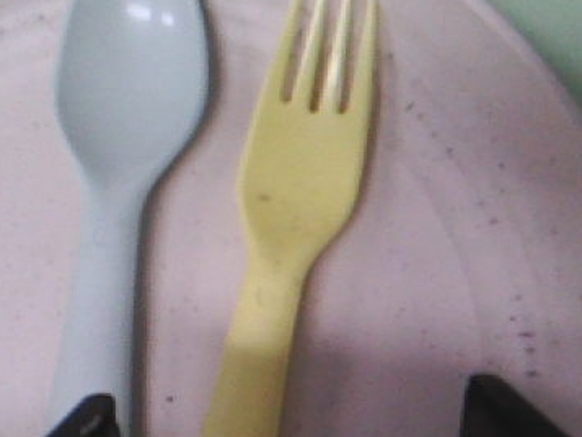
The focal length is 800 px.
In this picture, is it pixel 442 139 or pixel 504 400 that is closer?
pixel 504 400

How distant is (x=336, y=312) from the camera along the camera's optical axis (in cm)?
16.9

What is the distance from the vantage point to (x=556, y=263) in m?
0.159

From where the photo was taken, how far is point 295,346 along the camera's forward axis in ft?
0.548

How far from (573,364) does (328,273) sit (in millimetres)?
51

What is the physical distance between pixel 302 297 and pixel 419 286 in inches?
0.98

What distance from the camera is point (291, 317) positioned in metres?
0.161

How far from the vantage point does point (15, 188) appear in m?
0.173

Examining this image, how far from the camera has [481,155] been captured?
0.169 metres

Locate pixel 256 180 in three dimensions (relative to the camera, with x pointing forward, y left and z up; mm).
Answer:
(168, 7, 8)

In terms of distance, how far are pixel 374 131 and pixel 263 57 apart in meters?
0.029

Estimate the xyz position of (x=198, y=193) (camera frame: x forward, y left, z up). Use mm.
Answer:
(175, 20, 6)

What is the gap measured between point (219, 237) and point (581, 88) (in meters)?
0.086

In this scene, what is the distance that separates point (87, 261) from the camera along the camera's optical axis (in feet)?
0.545

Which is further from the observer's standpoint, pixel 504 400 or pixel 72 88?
pixel 72 88

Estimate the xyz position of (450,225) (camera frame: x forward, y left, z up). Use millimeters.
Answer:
(171, -34, -2)

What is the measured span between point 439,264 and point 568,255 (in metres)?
0.026

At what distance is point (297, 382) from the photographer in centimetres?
16.5

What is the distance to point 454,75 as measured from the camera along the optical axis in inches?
6.56

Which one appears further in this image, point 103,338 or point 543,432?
point 103,338

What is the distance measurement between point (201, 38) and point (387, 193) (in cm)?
5.2
